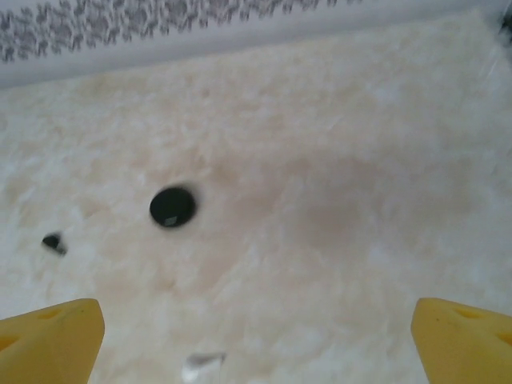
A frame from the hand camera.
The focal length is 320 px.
fingertip distance (the black round disc @ column 173, row 207)	249 mm
